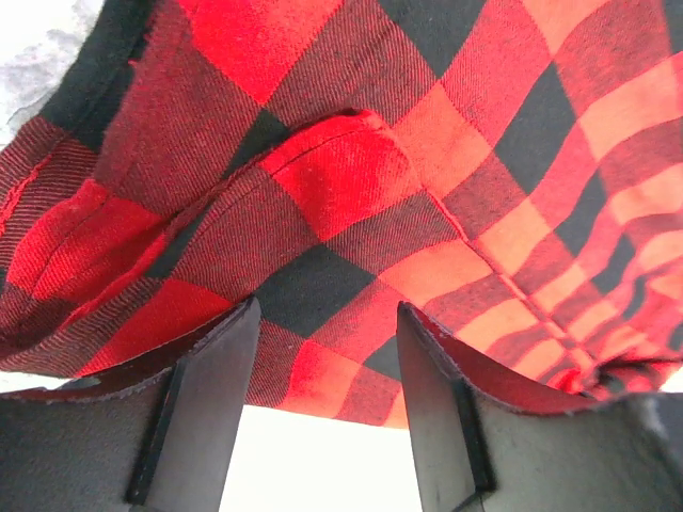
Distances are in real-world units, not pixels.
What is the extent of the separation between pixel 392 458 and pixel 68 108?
27.3 cm

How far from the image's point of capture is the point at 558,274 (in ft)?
0.768

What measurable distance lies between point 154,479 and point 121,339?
5.9cm

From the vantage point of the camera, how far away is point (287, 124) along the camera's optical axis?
0.376ft

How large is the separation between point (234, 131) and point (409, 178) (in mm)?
59

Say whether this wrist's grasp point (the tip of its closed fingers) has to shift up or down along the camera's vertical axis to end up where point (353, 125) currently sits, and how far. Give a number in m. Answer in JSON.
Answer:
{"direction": "up", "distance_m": 0.056}

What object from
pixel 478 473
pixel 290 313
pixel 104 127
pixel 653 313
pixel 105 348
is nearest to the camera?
pixel 478 473

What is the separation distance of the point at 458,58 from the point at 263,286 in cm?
9.4

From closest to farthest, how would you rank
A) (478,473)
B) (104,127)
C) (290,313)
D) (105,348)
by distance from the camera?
(478,473) < (104,127) < (105,348) < (290,313)

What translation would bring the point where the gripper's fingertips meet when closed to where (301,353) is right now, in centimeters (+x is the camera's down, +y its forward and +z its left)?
(2.1, 2.1, 1.0)

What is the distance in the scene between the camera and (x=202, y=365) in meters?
0.095

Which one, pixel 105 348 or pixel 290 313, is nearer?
pixel 105 348

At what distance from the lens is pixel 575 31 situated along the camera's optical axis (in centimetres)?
14.0

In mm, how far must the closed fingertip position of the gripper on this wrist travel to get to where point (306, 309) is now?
11

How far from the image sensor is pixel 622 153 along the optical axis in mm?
197

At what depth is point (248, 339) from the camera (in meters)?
0.138

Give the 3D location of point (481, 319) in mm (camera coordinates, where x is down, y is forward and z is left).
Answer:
(32, 217, -74)

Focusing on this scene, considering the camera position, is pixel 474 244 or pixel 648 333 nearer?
pixel 474 244

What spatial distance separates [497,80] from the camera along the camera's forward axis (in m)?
0.138

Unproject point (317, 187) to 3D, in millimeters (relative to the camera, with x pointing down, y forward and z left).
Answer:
(-22, 127, 7)

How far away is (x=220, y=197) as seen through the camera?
11.3 cm

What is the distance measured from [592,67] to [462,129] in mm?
59

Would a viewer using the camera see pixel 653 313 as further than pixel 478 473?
Yes

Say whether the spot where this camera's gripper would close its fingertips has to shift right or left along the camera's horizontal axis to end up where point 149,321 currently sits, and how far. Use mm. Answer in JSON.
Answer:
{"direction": "left", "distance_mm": 50}

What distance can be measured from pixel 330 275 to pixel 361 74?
0.069m

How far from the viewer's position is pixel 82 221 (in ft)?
0.338

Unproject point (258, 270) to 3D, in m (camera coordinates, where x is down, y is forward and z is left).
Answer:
(0.004, 0.134, 0.026)
